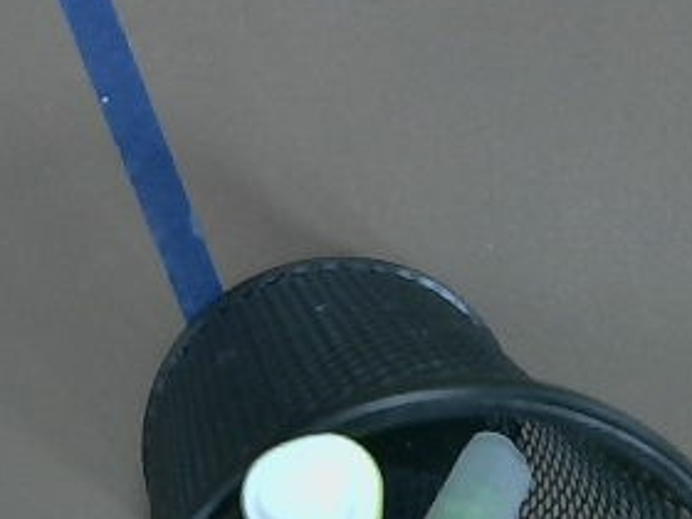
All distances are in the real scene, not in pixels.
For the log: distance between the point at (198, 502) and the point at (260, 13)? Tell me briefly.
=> Straight line: 0.11 m.
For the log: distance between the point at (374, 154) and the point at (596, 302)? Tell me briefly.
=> Straight line: 0.06 m.
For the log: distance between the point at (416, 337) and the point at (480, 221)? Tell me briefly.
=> Straight line: 0.06 m.
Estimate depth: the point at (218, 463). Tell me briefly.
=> 0.17 m from the camera.
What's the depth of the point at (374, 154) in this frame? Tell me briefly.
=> Close to 0.24 m.
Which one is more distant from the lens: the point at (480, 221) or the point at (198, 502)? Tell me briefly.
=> Probably the point at (480, 221).
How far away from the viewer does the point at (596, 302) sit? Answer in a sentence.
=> It's about 0.26 m away.
